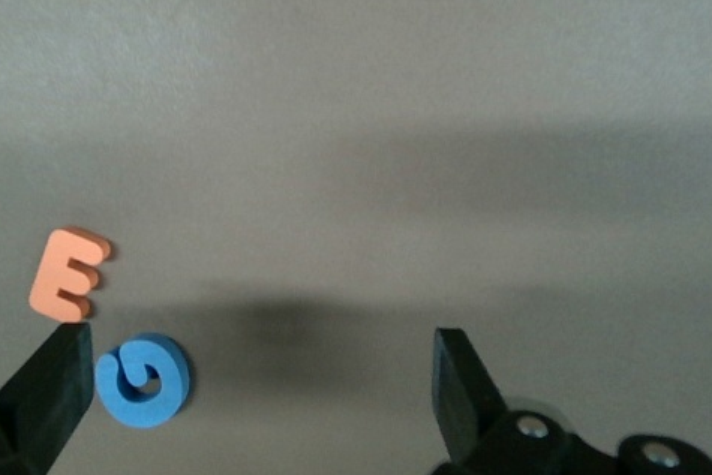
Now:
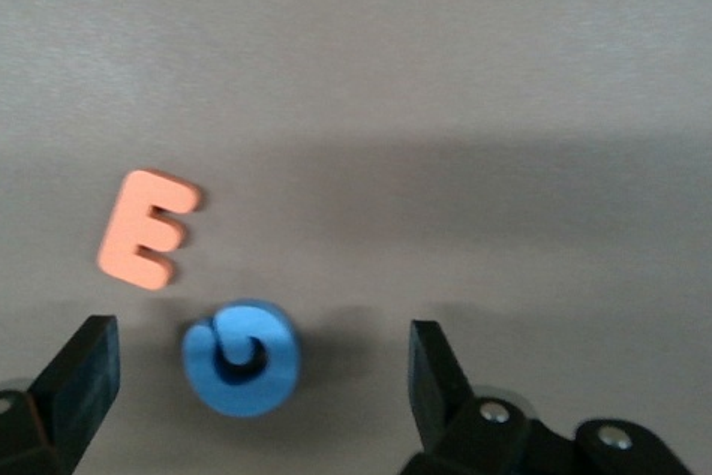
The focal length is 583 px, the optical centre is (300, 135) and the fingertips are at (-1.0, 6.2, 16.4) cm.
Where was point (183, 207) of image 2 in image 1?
[96, 259]
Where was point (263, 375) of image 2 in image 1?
[156, 395]
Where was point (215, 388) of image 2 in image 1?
[119, 404]
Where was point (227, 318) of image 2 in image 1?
[128, 349]
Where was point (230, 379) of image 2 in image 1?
[131, 397]
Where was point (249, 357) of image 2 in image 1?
[145, 380]
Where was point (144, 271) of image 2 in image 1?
[65, 310]
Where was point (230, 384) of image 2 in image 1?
[131, 401]
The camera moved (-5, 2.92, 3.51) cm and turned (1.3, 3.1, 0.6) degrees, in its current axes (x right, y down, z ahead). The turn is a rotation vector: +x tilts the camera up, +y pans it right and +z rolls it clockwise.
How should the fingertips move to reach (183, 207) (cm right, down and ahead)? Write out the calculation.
In image 1: (96, 259)
Lens distortion: small
With the camera's turn undone = (96, 259) rotated by (-1.3, -3.1, -0.6) degrees = (60, 278)
Parallax in x = 60 - 183 = -123 px
Pixels from centre = 60 - 300 = -240 px
Depth = (focal length * move right - pixels from centre * move ahead) / parallax = (583 * (-5) - (-240) * 3.51) / (-123) = (-2915 - (-842.4)) / (-123) = -2072.6 / (-123) = 16.9 cm
Right of the camera = (x - centre x) * depth / focal length = (183 - 300) * 16.9 / 583 = -3.4 cm
Down from the camera = (y - centre y) * depth / focal length = (207 - 135) * 16.9 / 583 = 2.1 cm
From the fingertips = (right, down, depth) - fingertips = (-3.4, 2.1, 16.9) - (-1.0, 6.2, 16.4) = (-2.4, -4.1, 0.5) cm
Between the fingers? no
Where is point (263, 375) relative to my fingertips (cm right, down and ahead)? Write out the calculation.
In image 1: (156, 395)
Lens distortion: small
With the camera's turn undone = (156, 395) rotated by (-1.3, -3.1, -0.6) degrees = (123, 417)
Parallax in x = 123 - 263 = -140 px
Pixels from centre = 123 - 300 = -177 px
Depth = (focal length * move right - pixels from centre * move ahead) / parallax = (583 * (-5) - (-177) * 3.51) / (-140) = (-2915 - (-621.27)) / (-140) = -2293.73 / (-140) = 16.4 cm
Right of the camera = (x - centre x) * depth / focal length = (263 - 300) * 16.4 / 583 = -1.0 cm
Down from the camera = (y - centre y) * depth / focal length = (375 - 135) * 16.4 / 583 = 6.8 cm
From the fingertips = (right, down, depth) - fingertips = (-1.0, 6.8, 16.4) - (-1.0, 6.2, 16.4) = (0.0, 0.6, 0.0) cm
Between the fingers? yes
